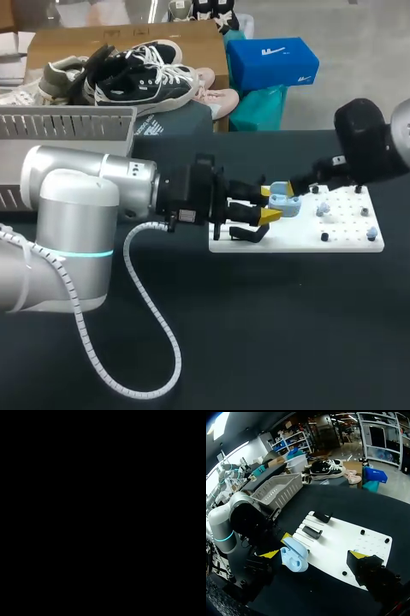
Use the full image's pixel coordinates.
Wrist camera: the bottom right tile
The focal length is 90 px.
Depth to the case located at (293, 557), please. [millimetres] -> roughly 119 mm
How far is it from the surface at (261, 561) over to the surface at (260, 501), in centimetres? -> roughly 42.6 cm
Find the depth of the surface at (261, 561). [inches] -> roughly 2.6 in
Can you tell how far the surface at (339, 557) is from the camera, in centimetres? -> roughly 20.1 cm
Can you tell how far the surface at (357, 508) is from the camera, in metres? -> roughly 0.278 m
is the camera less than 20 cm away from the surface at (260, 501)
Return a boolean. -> false
